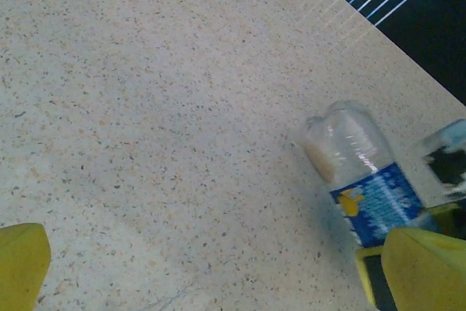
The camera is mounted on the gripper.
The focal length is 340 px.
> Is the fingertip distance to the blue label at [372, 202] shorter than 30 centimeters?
yes
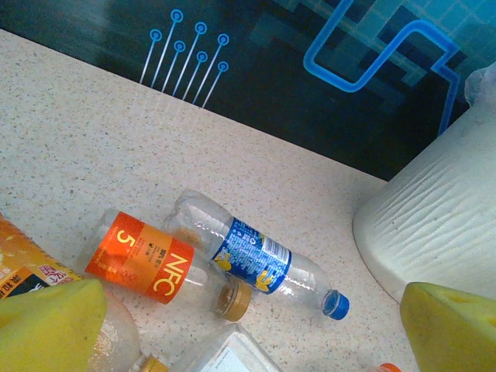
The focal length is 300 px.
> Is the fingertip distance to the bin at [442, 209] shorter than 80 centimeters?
yes
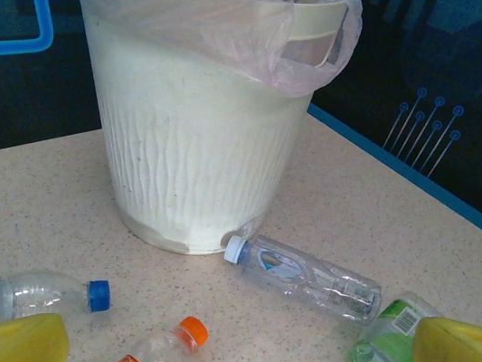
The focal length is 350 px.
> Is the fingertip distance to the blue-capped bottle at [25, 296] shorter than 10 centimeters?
no
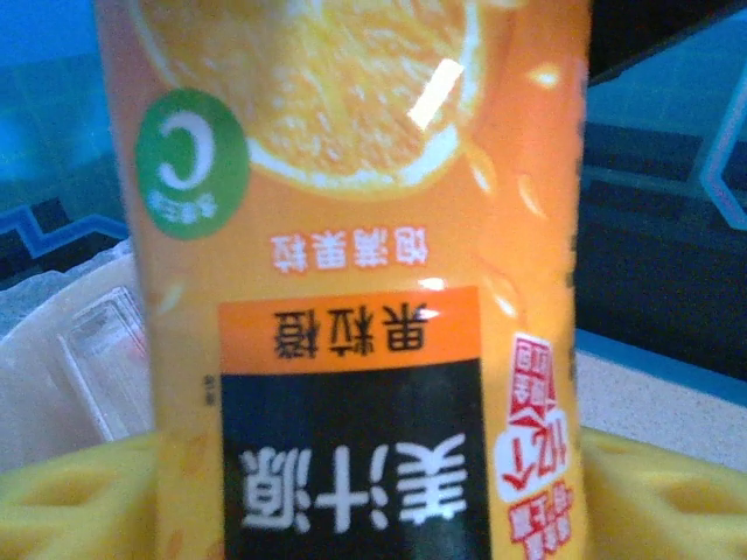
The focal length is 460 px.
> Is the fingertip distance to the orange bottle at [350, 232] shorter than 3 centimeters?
no
